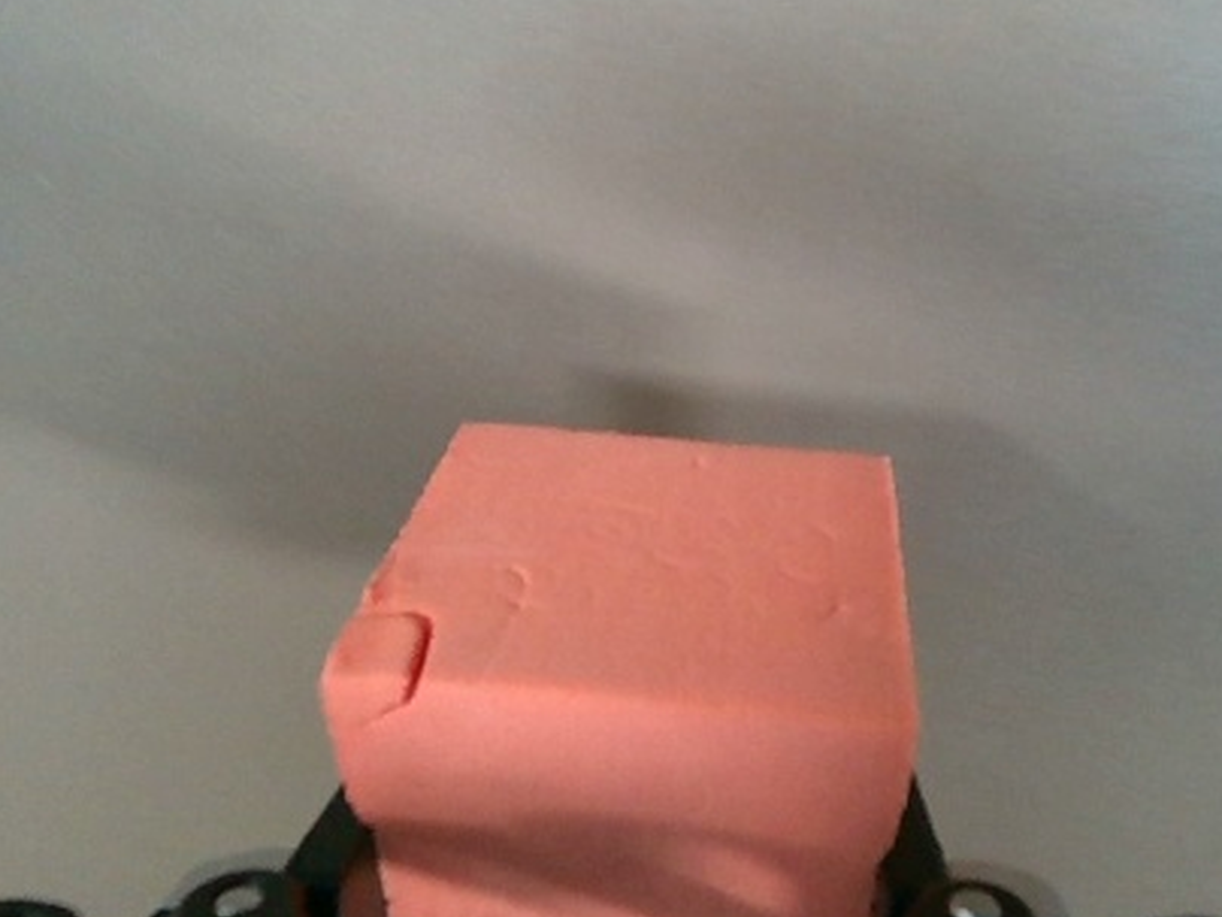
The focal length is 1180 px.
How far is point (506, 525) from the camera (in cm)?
14.3
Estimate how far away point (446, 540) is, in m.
0.140
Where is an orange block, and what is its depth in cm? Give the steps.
Location: (618, 679)
Opposite edges: (332, 737), (904, 786)
Size in pixels = sqrt((904 - 332)^2 + (786 - 737)^2) = 574 px
True size ≈ 6.0 cm
Distance = focal length * true size / size in pixels = 1180 * 6.0 / 574 = 12.3 cm
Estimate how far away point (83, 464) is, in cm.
22.8
